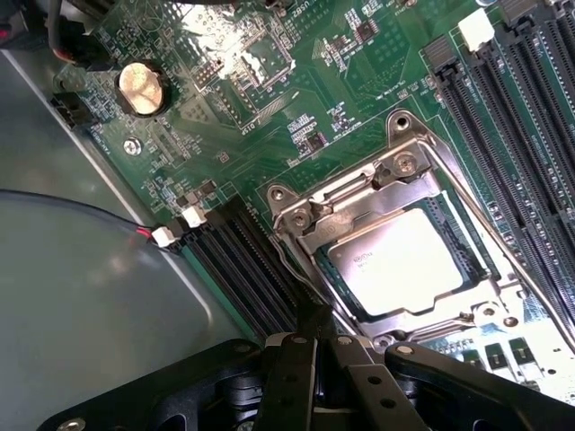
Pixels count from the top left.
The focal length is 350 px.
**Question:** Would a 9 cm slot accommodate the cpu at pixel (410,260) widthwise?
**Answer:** Yes.

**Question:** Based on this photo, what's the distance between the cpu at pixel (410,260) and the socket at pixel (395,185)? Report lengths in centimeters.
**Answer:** Roughly 3.2 cm.

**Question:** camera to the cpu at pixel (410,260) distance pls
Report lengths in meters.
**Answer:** Its depth is about 0.138 m.

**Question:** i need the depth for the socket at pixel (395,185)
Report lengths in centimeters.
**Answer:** Estimated at 12.8 cm.

